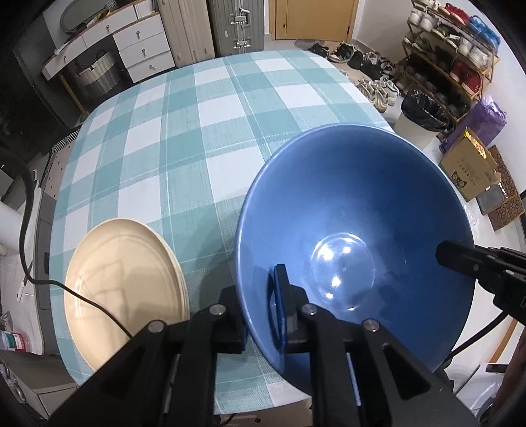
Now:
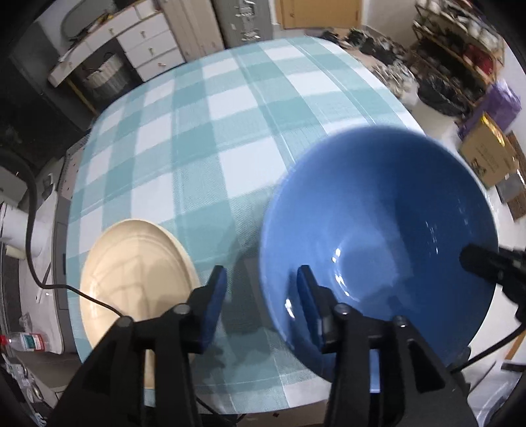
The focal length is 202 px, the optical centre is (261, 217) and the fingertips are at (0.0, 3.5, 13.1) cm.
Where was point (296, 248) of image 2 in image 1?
[274, 247]
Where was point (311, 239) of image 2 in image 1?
[290, 239]
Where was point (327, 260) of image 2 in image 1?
[307, 262]
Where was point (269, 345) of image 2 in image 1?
[252, 344]
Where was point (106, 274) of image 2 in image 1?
[91, 273]
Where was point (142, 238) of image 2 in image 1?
[129, 238]
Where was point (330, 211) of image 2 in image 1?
[308, 212]
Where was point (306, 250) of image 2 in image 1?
[285, 251]
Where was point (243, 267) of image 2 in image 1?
[227, 269]
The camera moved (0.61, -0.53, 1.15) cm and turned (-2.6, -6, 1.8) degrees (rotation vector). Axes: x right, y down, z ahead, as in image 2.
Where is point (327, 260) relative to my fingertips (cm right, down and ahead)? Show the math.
Match in image 1: (307, 262)
Lens distortion: small
Corrected for the turn = (307, 262) rotated by (2.6, 6, -1.8) degrees = (331, 252)
Shift in y = 252 - 260 = -8 px, too small to triangulate
Depth by eye ≈ 15.9 cm
Right of the camera ≈ 5.6 cm
Down from the camera ≈ 3.6 cm
From the fingertips = (right, down, depth) - fingertips = (5.6, 3.6, 15.9) - (0.0, 3.5, 13.1) = (5.6, 0.1, 2.8) cm
Would closing now pinch that exact spot? no
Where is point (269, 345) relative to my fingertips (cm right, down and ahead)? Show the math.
Match in image 1: (252, 344)
Lens distortion: noticeable, but triangulation still works here
Corrected for the turn = (252, 344) rotated by (2.6, 6, -1.8) degrees = (277, 332)
Shift in y = 332 - 345 = -13 px
Pixels from centre = 332 - 217 = 115 px
Depth = (focal length * move down - pixels from centre * move ahead) / shift = (202 * (-0.53) - 115 * 1.15) / (-13) = (-107.06 - 132.25) / (-13) = -239.31 / (-13) = 18.4 cm
Right of the camera ≈ 0.9 cm
Down from the camera ≈ 13.6 cm
From the fingertips = (right, down, depth) - fingertips = (0.9, 13.6, 18.4) - (0.0, 3.5, 13.1) = (0.9, 10.1, 5.3) cm
Would closing now pinch that exact spot? no
